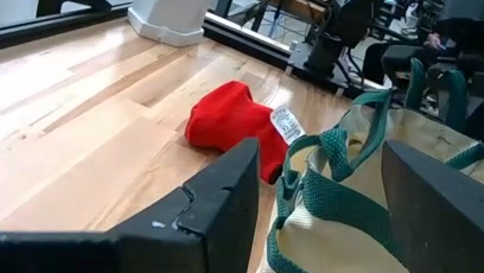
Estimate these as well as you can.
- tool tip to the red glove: 30.4 cm.
